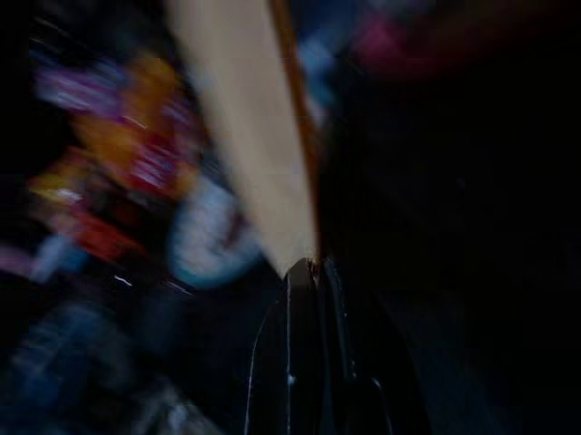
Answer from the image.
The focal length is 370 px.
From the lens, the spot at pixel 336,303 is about 79mm away.
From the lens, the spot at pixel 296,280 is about 90mm away.
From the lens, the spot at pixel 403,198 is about 257mm away.
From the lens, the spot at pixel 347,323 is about 73mm away.
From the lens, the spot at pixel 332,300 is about 80mm away.
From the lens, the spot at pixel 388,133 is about 302mm away.
